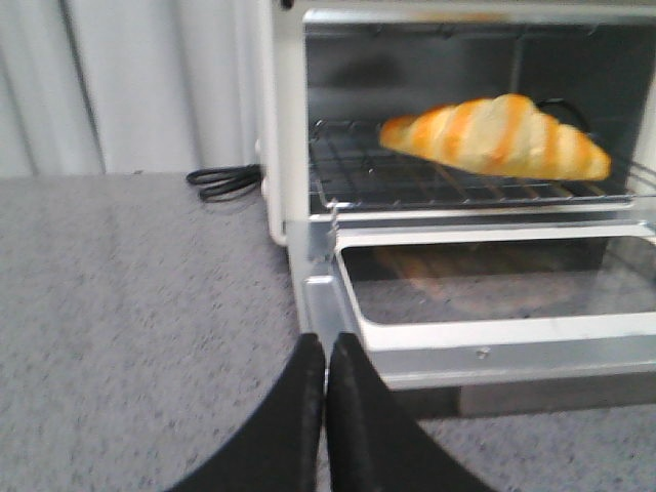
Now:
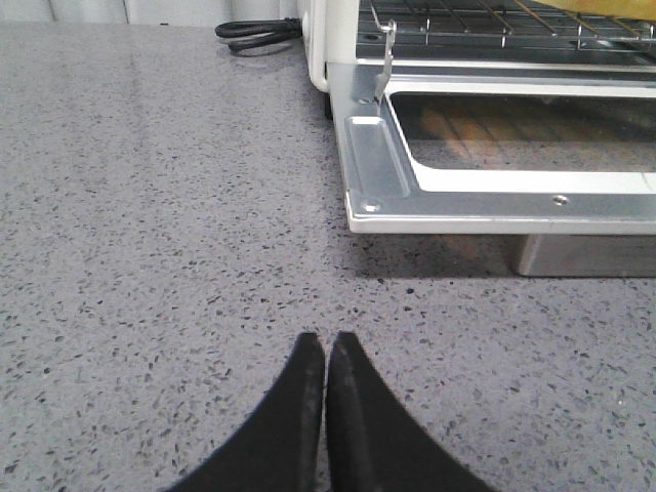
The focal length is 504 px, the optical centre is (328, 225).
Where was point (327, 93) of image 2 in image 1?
[286, 249]
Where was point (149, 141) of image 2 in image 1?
[128, 300]
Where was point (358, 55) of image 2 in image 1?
[311, 211]
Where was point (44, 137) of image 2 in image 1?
[31, 303]
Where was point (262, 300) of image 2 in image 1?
hidden
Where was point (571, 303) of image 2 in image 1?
[505, 441]
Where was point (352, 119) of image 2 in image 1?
[307, 280]
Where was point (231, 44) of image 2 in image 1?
[201, 192]
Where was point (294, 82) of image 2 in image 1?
[259, 226]
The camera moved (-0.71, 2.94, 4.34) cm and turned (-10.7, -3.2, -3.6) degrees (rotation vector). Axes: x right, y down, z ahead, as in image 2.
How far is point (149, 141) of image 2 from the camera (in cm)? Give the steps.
Match in image 1: (128, 300)
Lens distortion: small
With the camera's turn undone = (128, 300) rotated by (10.7, 3.2, 3.6) degrees = (160, 193)
Disparity in y = 193 - 141 = 52 px
Pixels from centre = 193 - 225 = -32 px
Depth = (focal length * move down - pixels from centre * move ahead) / disparity = (504 * 2.94 - (-32) * 4.34) / 52 = (1481.76 - (-138.88)) / 52 = 1620.64 / 52 = 31.2 cm
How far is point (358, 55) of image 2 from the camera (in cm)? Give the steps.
Match in image 1: (311, 211)
Lens distortion: small
With the camera's turn undone = (311, 211) rotated by (10.7, 3.2, 3.6) degrees = (343, 115)
Disparity in y = 115 - 55 = 60 px
Pixels from centre = 115 - 225 = -110 px
Depth = (focal length * move down - pixels from centre * move ahead) / disparity = (504 * 2.94 - (-110) * 4.34) / 60 = (1481.76 - (-477.4)) / 60 = 1959.16 / 60 = 32.7 cm
